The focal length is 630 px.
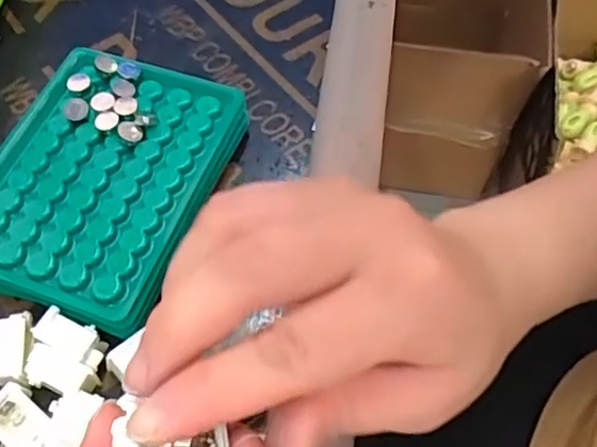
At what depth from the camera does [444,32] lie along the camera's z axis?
1257 mm

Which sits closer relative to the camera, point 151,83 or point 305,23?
point 151,83

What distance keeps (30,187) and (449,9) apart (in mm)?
1082

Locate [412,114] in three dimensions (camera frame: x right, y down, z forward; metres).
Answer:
(0.176, -0.171, 1.013)

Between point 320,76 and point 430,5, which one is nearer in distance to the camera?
point 320,76

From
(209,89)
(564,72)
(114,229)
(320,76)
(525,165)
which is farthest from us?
(564,72)

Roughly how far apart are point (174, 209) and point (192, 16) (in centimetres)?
14.4

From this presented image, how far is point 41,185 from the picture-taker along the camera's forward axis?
0.28 meters

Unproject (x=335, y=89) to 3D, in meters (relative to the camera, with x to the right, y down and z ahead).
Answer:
(0.019, -0.071, 0.339)

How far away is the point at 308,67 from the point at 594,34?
3.103 feet

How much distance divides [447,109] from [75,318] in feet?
2.76

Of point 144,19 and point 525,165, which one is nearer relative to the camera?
point 144,19

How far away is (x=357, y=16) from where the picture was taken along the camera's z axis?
35.7 centimetres

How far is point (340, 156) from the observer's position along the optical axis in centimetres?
31.0

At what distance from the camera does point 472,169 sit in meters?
1.08

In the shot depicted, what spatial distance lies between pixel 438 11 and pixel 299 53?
950 millimetres

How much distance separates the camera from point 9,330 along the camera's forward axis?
24.6cm

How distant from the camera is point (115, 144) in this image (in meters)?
0.29

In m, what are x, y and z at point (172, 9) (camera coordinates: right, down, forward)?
(-0.074, -0.126, 0.369)

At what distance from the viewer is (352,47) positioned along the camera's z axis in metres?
0.35

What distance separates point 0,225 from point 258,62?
0.528 feet

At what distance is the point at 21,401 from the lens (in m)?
0.23

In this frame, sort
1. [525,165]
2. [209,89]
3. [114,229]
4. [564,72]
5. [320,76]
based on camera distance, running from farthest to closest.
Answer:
[564,72]
[525,165]
[320,76]
[209,89]
[114,229]
